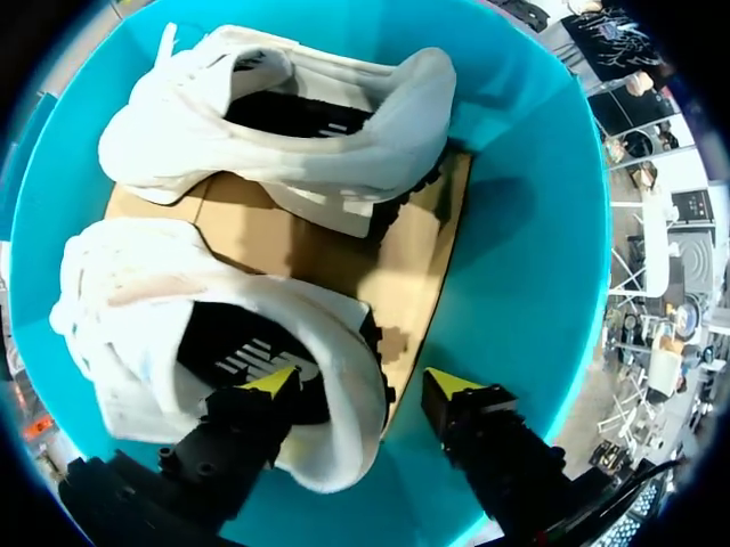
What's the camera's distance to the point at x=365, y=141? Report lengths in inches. Its depth is about 3.2 in.
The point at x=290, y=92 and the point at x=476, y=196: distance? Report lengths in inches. That's roughly 6.3 in.
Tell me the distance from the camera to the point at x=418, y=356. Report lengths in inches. Depth: 7.4 in.
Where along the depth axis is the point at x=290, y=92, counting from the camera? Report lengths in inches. About 4.8 in.
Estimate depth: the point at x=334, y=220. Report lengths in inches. The point at x=334, y=220 sits about 6.4 in away.
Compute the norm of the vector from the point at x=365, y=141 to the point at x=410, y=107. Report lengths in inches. Just about 0.9 in.
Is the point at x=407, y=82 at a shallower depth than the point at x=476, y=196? yes
